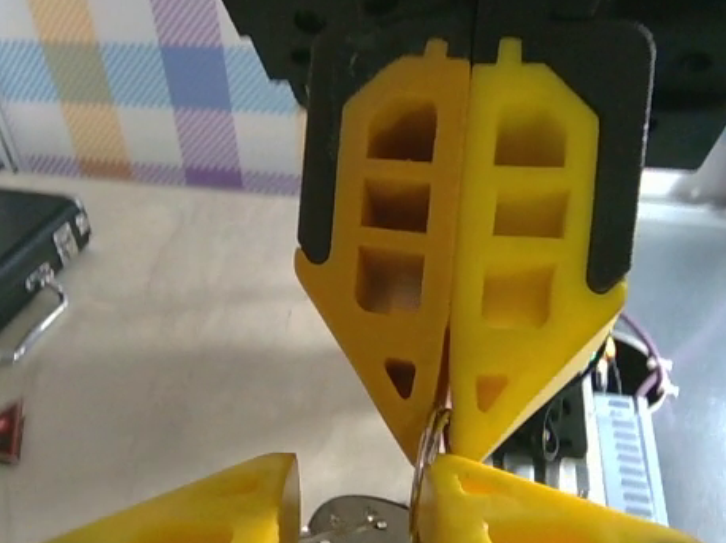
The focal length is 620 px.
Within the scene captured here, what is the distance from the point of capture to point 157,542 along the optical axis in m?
0.07

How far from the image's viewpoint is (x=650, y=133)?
13.4 centimetres

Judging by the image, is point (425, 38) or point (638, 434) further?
point (638, 434)

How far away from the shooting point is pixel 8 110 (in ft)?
2.93

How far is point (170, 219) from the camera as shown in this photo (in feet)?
2.46

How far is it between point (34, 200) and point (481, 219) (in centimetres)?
69.3

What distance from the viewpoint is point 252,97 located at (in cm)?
80.7

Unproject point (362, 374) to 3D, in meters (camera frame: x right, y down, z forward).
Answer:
(0.000, 0.016, 0.097)

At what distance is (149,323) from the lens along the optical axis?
0.60m

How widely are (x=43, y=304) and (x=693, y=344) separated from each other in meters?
0.62

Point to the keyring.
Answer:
[420,494]

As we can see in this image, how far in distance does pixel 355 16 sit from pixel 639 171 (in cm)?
6.0

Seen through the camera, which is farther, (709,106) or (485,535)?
(709,106)

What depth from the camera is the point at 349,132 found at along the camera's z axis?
3.83 inches

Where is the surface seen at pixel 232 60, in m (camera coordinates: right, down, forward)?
(-0.167, -0.269, 0.782)

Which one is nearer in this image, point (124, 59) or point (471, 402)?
point (471, 402)

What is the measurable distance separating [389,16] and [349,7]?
0.62 inches

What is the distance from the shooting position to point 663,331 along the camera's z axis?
57.9 cm
